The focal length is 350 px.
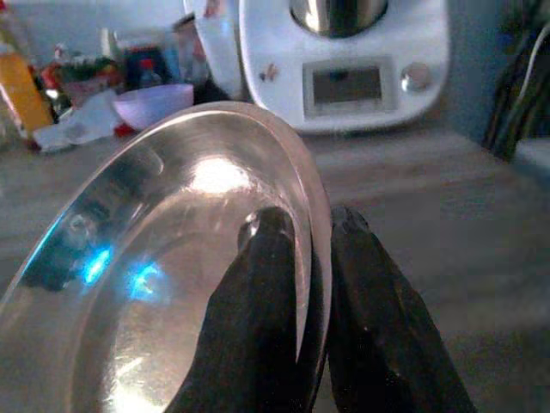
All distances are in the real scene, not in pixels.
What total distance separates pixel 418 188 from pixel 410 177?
0.023 meters

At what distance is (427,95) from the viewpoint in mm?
429

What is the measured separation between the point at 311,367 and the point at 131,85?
67.6 centimetres

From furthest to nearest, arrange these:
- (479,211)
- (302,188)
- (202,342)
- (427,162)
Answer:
(427,162) > (479,211) > (302,188) > (202,342)

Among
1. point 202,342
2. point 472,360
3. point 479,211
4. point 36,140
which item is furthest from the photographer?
point 36,140

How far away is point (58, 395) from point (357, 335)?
0.148m

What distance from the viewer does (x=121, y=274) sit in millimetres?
177

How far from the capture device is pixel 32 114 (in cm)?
56.5

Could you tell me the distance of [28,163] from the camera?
516 mm

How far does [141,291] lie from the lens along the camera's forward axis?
167mm

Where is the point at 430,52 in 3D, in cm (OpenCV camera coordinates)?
(19.3, -18.9, 43.3)

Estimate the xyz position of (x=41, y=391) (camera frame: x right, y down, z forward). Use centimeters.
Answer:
(-9.9, 7.9, 14.6)

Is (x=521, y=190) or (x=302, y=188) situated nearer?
(x=302, y=188)

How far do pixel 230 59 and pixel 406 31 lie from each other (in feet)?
1.021

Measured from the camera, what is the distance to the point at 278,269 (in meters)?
0.070

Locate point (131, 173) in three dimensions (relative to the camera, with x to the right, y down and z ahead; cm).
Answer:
(-7.2, -1.5, 17.4)

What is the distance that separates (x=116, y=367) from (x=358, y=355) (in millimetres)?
127

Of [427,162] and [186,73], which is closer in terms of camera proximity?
[427,162]

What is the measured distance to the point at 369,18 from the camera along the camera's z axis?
0.450 m

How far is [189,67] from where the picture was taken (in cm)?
64.7

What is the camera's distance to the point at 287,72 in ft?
1.523

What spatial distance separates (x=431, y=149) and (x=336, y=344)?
36.6cm

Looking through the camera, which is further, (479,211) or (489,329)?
(479,211)
